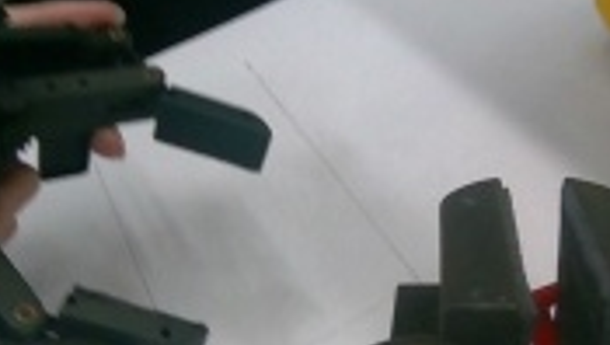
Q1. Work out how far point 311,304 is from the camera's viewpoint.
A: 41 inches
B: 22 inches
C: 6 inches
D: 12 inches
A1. D

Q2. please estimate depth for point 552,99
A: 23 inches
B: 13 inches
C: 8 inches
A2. B

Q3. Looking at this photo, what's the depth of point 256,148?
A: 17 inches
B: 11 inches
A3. B

